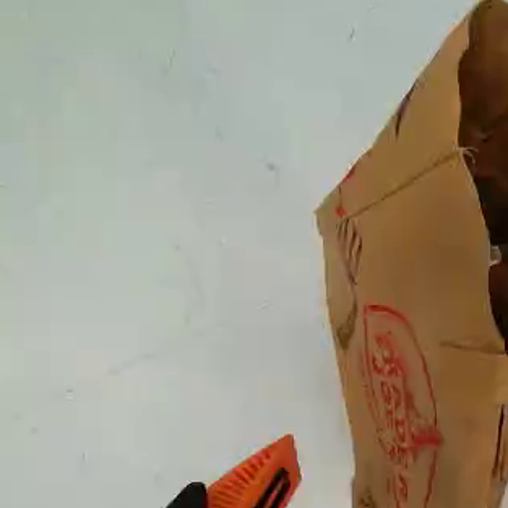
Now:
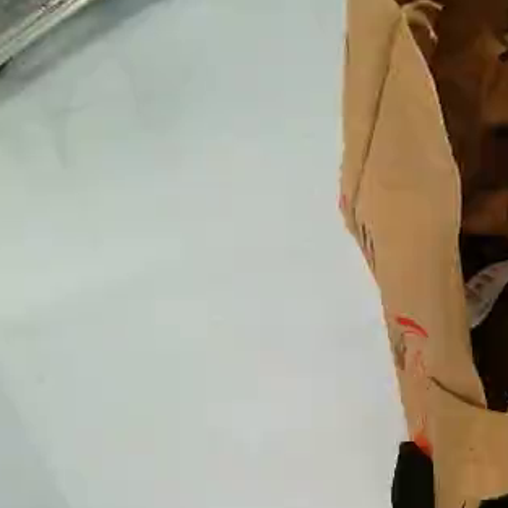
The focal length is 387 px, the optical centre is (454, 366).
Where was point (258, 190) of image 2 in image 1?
[96, 259]
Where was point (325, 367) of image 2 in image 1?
hidden
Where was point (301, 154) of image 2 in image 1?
[148, 194]
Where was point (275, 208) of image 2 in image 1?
[127, 282]
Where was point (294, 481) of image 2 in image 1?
out of view
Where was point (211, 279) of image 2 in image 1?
[58, 401]
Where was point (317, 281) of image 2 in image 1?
[216, 379]
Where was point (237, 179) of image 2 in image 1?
[60, 247]
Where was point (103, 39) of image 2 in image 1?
out of view
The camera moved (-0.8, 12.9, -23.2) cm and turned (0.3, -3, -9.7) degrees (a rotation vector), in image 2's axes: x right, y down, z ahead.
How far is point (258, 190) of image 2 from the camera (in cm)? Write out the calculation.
Same point in image 1: (96, 259)
Lens distortion: too large to triangulate
Depth by eye ≈ 68.0 cm
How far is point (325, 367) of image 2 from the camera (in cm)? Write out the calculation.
Same point in image 1: hidden, so can't triangulate
Depth by eye ≈ 75.2 cm
